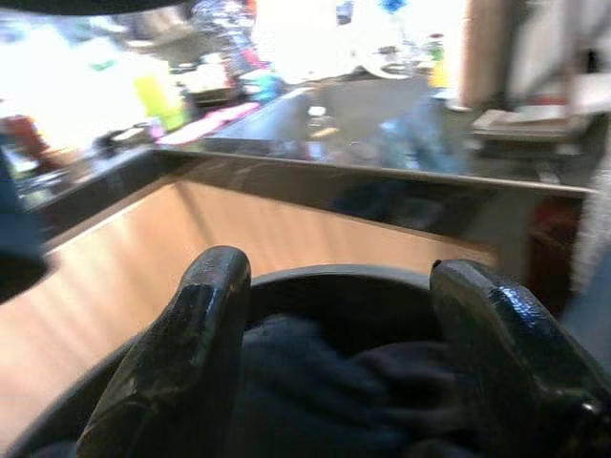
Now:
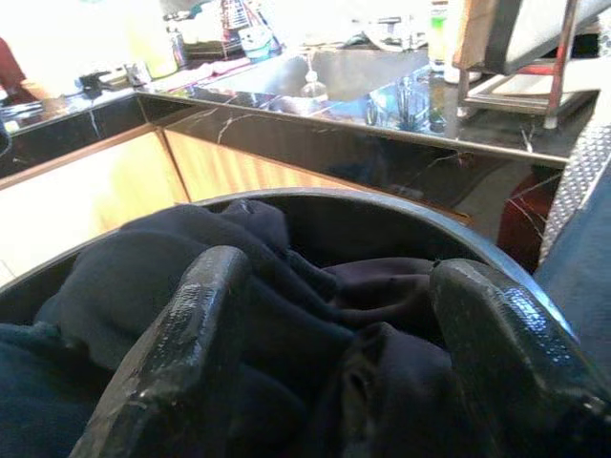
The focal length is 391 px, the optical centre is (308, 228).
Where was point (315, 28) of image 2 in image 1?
[315, 65]
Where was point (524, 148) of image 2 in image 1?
[539, 179]
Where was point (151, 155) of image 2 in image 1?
[172, 206]
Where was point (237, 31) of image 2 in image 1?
[240, 76]
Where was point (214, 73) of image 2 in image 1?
[223, 122]
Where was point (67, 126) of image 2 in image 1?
[88, 190]
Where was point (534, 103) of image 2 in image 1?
[543, 131]
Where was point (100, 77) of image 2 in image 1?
[116, 137]
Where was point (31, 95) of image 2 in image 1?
[57, 163]
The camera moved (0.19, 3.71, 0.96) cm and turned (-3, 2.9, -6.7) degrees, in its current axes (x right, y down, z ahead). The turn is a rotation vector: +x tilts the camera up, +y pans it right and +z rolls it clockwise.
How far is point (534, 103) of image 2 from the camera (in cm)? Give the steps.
In image 1: (543, 131)
Lens distortion: small
Corrected for the turn = (543, 131) rotated by (3, -2.9, 6.7) degrees = (530, 139)
Disparity in y = 139 − 103 = 36 px
Pixels from centre = 139 − 228 = -89 px
Depth = (focal length × move down − pixels from centre × move ahead) / disparity = (391 × 3.71 − (-89) × 0.96) / 36 = (1450.61 − (-85.44)) / 36 = 1536.05 / 36 = 42.7 cm
